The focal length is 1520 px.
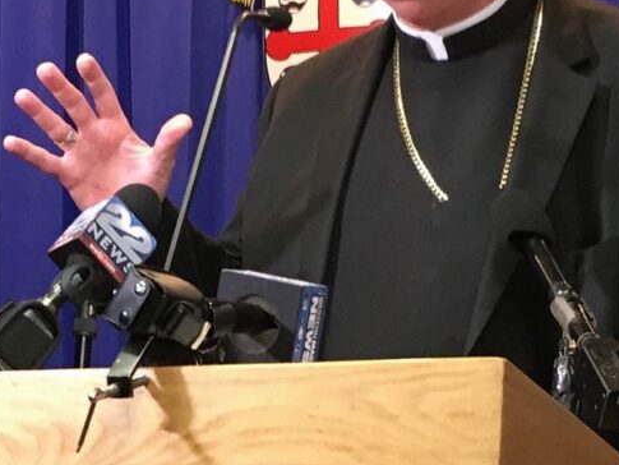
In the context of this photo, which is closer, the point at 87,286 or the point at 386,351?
the point at 87,286

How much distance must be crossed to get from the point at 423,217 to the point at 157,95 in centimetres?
160

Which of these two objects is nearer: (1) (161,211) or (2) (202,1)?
(1) (161,211)

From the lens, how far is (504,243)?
1651 millimetres

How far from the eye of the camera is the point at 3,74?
364cm

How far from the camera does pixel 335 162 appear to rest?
2011 millimetres

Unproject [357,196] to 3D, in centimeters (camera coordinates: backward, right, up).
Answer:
(-203, 6, 5)

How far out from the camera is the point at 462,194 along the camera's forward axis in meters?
1.95

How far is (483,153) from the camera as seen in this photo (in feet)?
6.48

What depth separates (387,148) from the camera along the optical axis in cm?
208

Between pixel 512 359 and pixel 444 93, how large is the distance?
508 millimetres

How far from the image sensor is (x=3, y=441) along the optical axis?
1.15 metres

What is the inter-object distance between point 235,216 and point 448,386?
1151 mm

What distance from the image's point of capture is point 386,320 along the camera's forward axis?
1900 millimetres

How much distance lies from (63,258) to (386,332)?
717mm

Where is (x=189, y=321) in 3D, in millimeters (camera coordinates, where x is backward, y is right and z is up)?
(-1136, -90, -67)

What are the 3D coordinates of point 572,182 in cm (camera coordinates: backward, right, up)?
(-184, 31, 6)

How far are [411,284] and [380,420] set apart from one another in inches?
34.9

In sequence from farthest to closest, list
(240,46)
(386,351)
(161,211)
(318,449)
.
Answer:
(240,46)
(386,351)
(161,211)
(318,449)

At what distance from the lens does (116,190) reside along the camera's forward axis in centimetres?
175

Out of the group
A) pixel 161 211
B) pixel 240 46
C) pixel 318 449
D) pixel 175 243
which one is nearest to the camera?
pixel 318 449

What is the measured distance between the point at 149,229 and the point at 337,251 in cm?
54

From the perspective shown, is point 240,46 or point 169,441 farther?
point 240,46
